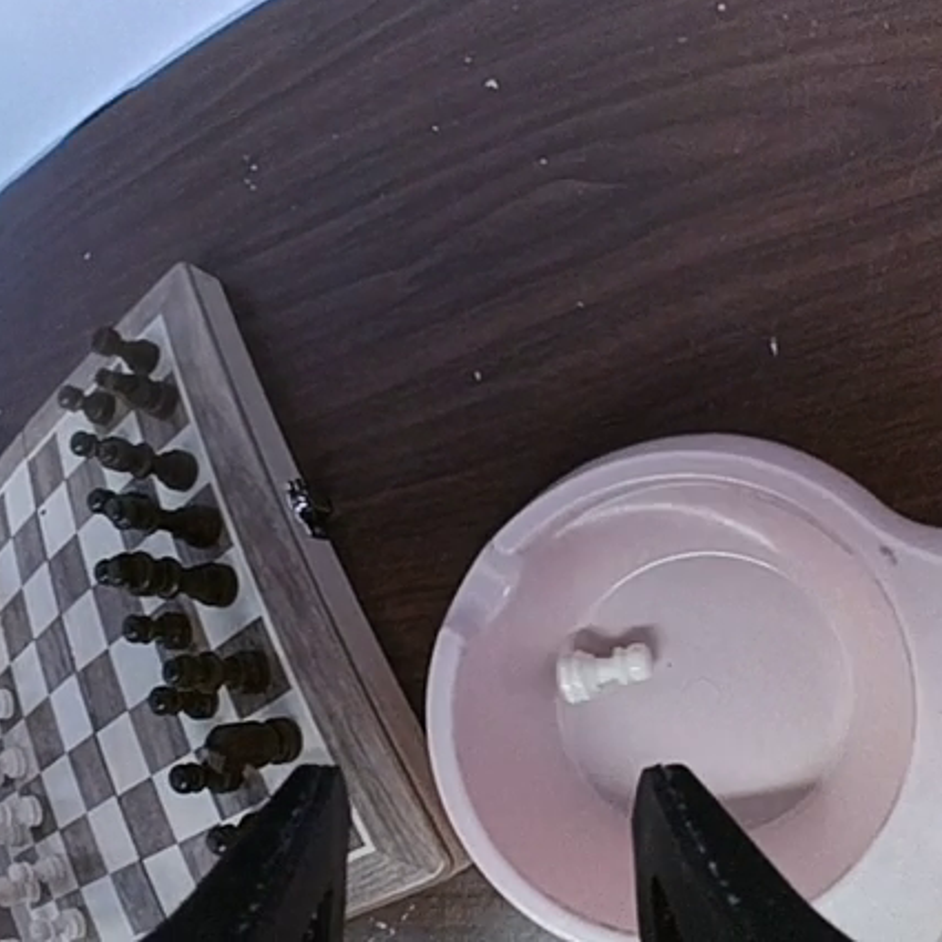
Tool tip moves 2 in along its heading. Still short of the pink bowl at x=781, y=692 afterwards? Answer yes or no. yes
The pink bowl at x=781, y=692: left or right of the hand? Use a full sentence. With respect to the fingers, the pink bowl at x=781, y=692 is located on the right.
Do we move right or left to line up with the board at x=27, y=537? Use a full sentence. Relative to the end effector, the board at x=27, y=537 falls on the left.
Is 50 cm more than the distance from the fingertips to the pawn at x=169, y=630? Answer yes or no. yes
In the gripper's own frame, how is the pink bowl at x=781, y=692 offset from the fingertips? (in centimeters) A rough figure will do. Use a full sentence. It's 9 cm to the right, 7 cm down and 9 cm forward in the gripper's frame.
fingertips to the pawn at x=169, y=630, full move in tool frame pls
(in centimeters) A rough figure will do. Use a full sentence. Move the gripper 12 cm to the left, 10 cm down and 15 cm forward.
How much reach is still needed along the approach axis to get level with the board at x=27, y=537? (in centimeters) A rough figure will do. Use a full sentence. Along the gripper's pointing direction, the board at x=27, y=537 lies ahead of the fingertips by 22 cm.
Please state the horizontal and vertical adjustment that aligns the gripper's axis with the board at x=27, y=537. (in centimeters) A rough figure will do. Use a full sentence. Move the gripper 24 cm to the left and 11 cm down.
